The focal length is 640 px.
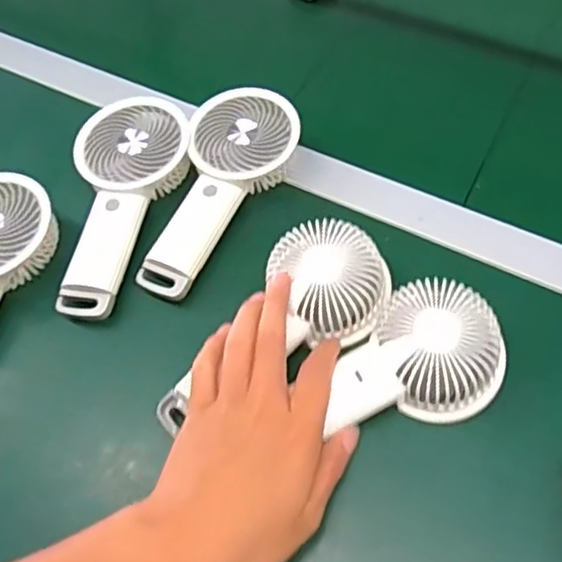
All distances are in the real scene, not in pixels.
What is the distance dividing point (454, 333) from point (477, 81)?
30.1 cm

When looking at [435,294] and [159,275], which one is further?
[159,275]

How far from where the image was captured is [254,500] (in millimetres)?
359

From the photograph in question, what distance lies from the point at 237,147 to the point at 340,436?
23.6 centimetres

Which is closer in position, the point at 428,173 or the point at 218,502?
the point at 218,502

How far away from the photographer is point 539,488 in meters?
0.429

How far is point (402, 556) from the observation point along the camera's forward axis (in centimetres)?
39.5

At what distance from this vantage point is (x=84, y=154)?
1.702 ft

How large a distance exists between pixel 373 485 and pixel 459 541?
0.059 m

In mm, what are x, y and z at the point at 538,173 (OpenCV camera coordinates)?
(217, -90, 519)

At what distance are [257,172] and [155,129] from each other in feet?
0.314

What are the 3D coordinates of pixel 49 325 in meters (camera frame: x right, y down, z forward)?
(-0.165, 0.030, 0.486)

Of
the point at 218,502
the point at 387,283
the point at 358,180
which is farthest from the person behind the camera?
the point at 358,180

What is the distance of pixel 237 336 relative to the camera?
413mm

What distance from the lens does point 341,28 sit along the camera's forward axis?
2.131 ft

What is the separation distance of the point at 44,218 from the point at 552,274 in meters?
0.378

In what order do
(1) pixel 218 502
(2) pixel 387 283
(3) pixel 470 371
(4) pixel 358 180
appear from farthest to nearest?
(4) pixel 358 180
(2) pixel 387 283
(3) pixel 470 371
(1) pixel 218 502

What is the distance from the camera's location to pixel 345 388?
0.410 m

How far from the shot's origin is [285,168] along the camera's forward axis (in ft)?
1.726

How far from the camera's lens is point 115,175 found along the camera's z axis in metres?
0.508

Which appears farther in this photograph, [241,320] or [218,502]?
[241,320]

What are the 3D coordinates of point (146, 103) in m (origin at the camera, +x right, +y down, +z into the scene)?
(-0.113, -0.149, 0.534)

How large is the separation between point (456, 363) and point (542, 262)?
0.402ft
